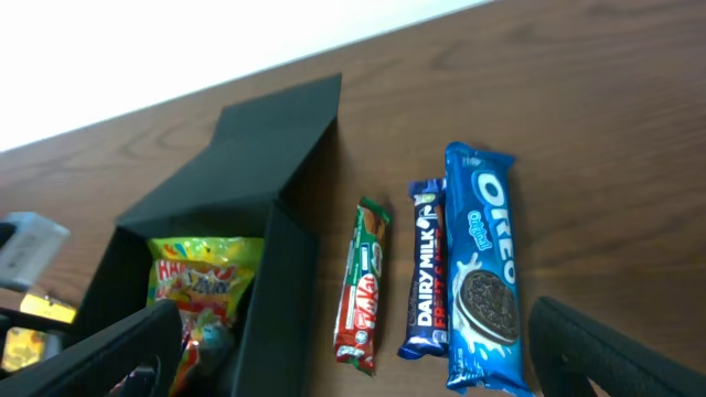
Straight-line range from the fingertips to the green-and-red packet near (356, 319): 7 inches.
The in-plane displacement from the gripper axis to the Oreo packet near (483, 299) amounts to 3 inches right and 3 inches down.
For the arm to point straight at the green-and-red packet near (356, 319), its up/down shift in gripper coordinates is 5 inches down.
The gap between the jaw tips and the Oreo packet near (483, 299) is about 6 inches.
